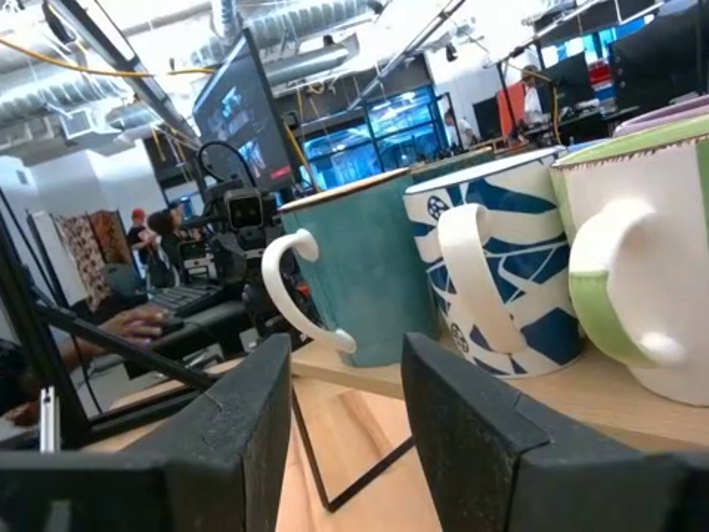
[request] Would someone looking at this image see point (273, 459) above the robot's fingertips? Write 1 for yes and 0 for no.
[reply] 0
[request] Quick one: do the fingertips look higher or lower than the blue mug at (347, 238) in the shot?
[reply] lower
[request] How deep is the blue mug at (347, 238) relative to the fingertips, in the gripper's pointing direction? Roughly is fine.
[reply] 7 inches
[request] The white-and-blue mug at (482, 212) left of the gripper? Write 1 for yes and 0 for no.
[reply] 0
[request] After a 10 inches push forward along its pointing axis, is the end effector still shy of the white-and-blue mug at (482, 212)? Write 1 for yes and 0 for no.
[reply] 0
